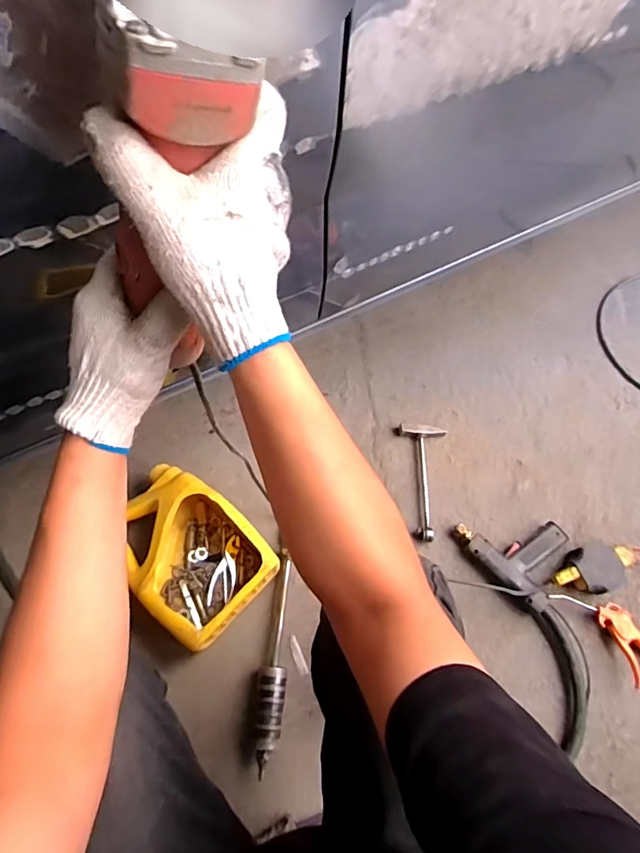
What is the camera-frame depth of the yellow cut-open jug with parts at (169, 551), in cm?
84.4
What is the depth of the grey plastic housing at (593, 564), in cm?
89.2
